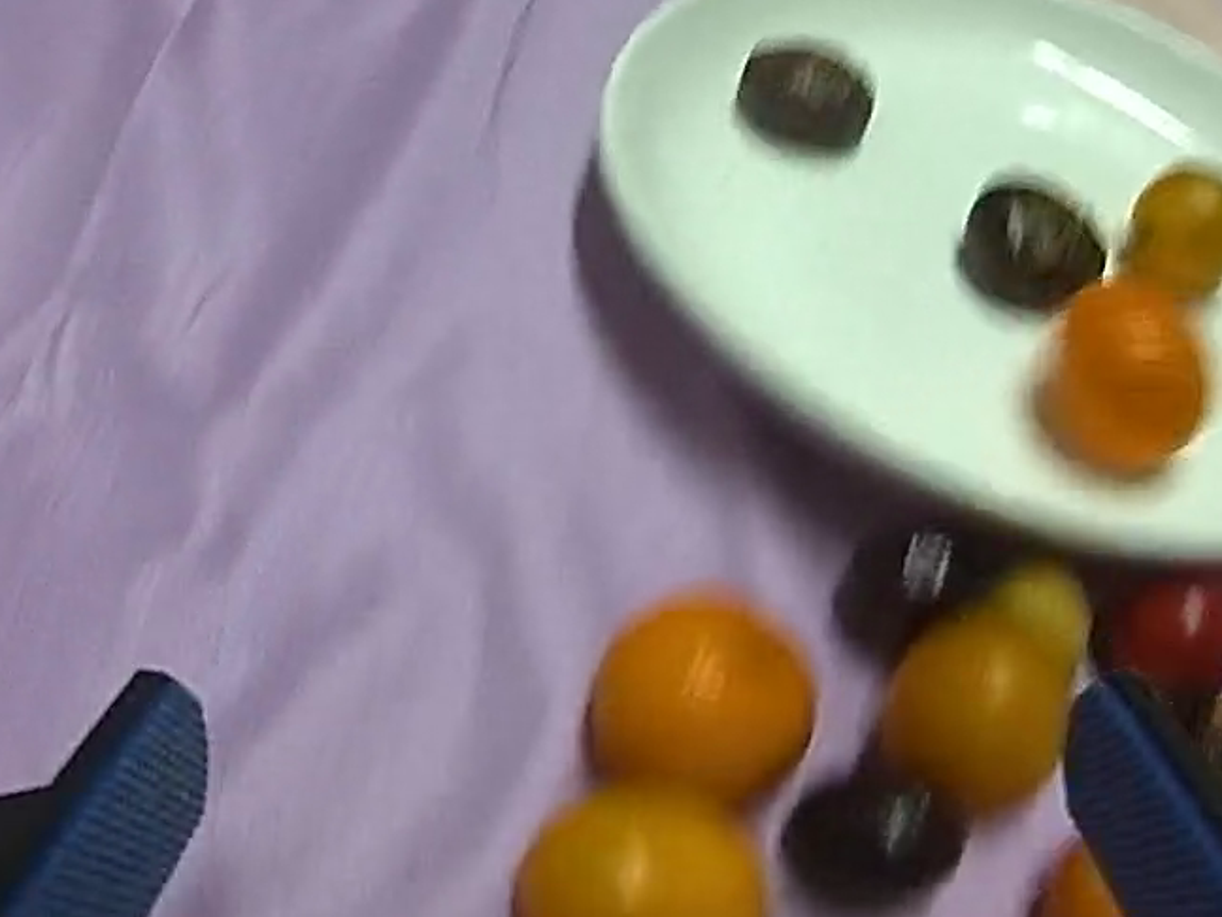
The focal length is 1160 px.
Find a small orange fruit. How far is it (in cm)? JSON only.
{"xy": [698, 699], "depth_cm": 18.9}
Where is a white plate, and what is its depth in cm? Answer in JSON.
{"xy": [813, 265], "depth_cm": 30.8}
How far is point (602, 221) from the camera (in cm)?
32.1
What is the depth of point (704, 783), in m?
0.188
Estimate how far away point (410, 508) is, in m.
0.245
